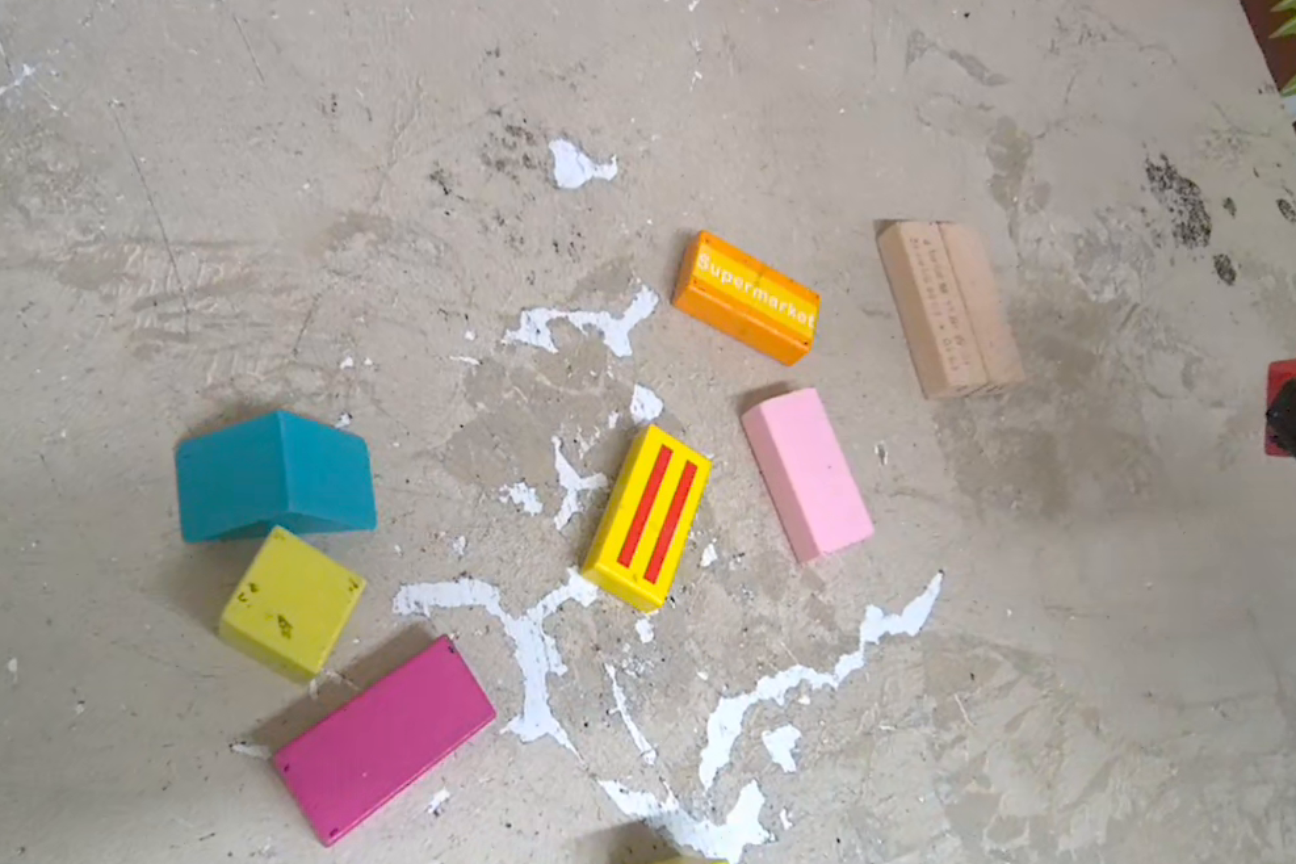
**Estimate the physical length of the teal block at column 268, row 474 from the picture. In mm, please.**
close to 57 mm

**Estimate the physical length of the magenta block at column 416, row 714 from the picture. In mm, please.**
close to 59 mm

**The yellow-green cube at column 285, row 616: how wide, in mm?**
Approximately 30 mm.

**Please estimate how far the magenta block at column 416, row 714 lies from the teal block at column 268, row 474. In mm, please.**
My estimate is 78 mm.

**Camera distance of the magenta block at column 416, row 714, in mm?**
I'd say 263 mm.

